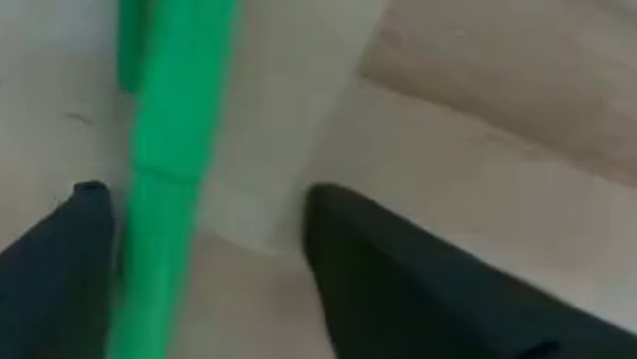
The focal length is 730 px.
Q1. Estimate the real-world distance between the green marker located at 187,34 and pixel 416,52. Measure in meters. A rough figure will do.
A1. 0.03 meters.

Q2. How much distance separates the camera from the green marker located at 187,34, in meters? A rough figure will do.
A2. 0.08 meters.

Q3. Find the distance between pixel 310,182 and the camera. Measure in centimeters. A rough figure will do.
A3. 10 centimeters.

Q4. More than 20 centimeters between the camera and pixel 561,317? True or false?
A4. False.

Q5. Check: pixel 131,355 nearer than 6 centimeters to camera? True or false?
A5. False.

